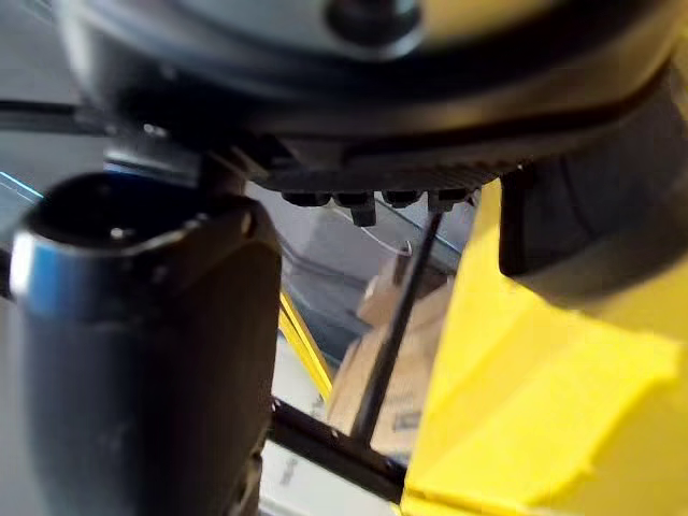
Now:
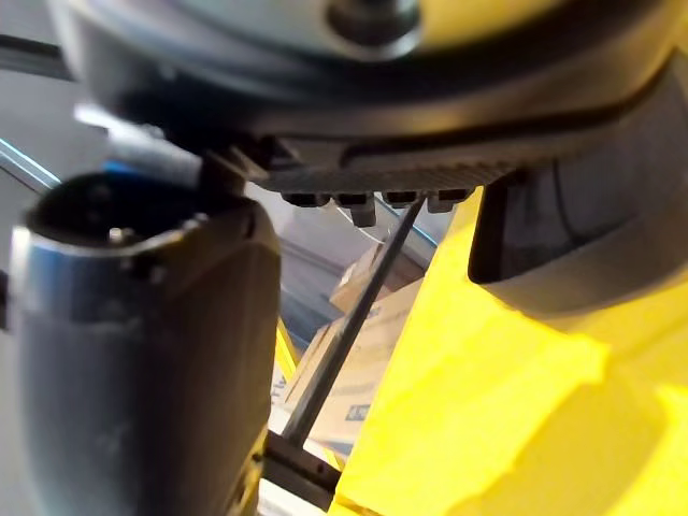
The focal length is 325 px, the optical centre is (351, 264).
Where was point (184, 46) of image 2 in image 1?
on the gripper
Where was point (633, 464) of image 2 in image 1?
[669, 408]
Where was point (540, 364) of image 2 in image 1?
[580, 342]
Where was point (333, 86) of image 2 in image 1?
on the gripper
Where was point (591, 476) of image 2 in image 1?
[636, 424]
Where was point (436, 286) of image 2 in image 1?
[471, 287]
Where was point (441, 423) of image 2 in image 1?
[496, 405]
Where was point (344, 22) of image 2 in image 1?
on the gripper
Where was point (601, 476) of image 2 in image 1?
[644, 422]
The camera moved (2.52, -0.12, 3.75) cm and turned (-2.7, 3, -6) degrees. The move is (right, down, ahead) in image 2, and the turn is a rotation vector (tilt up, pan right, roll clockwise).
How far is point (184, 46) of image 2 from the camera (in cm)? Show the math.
Match in image 1: it moves with the camera, so can't triangulate
Depth ~ 4.1 cm
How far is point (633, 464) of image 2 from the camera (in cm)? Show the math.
Match in image 1: (669, 408)
Lens distortion: small
With the camera's turn undone = (669, 408) rotated by (2.7, -3, 6) degrees = (617, 413)
Disparity in y = 413 - 464 = -51 px
Pixels from centre = 413 - 264 = 149 px
Depth = (focal length * move down - pixels from centre * move ahead) / disparity = (325 * (-0.12) - 149 * 3.75) / (-51) = (-39 - 558.75) / (-51) = -597.75 / (-51) = 11.7 cm
